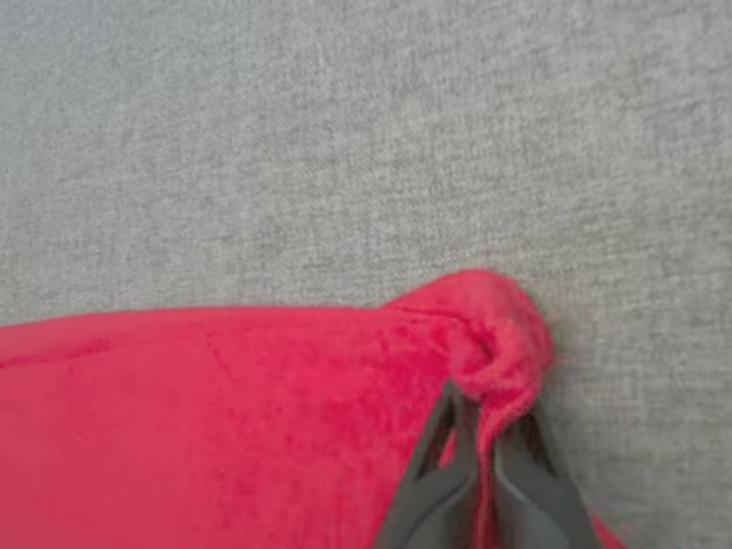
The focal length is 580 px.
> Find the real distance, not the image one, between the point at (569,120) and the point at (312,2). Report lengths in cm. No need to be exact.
Straight line: 7 cm.
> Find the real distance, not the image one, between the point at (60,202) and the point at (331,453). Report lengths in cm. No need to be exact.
Straight line: 12 cm.
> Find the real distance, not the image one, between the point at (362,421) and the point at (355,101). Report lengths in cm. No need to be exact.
Straight line: 6 cm.
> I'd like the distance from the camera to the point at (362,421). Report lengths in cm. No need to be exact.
Close to 10 cm.
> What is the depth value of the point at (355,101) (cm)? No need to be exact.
The camera is 12 cm from the point at (355,101).
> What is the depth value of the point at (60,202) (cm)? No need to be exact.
About 18 cm.
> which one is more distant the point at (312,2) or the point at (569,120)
The point at (312,2) sits farther back.
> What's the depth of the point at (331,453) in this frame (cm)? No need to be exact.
Roughly 10 cm.
